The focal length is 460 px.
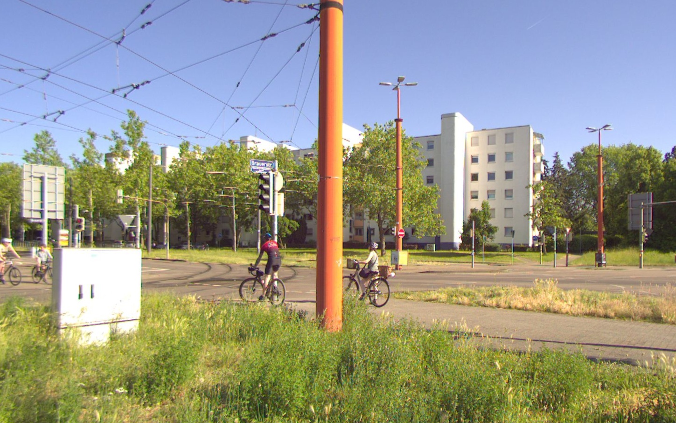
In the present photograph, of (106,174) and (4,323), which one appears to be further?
(106,174)

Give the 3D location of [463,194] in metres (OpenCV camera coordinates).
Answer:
(20.30, -2.53, 73.32)

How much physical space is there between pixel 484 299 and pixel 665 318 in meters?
3.94

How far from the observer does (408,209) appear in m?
53.7

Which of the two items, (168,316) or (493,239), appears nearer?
(168,316)

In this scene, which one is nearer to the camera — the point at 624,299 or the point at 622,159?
the point at 624,299

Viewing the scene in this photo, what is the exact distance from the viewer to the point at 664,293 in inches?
380

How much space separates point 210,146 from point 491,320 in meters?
59.9

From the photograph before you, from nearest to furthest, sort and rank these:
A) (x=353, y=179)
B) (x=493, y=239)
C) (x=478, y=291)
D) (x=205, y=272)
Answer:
(x=478, y=291) < (x=205, y=272) < (x=353, y=179) < (x=493, y=239)

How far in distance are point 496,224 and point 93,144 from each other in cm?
5577

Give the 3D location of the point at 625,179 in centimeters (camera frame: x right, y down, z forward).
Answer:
(4750, -501, 7445)

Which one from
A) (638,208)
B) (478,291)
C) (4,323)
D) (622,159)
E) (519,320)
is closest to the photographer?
(4,323)

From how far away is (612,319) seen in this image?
906 centimetres

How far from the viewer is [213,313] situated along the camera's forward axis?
7.78 meters

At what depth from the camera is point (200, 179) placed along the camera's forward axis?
2524 inches

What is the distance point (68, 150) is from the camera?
5176 centimetres

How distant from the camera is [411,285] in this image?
16.5 meters

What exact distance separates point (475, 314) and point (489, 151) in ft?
220

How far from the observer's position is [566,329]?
7.97 metres

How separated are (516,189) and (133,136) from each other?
52700 mm

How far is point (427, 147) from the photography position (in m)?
76.9

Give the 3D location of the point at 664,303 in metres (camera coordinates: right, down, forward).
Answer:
(7.09, 1.92, 9.63)

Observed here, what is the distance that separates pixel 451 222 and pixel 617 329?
207 ft
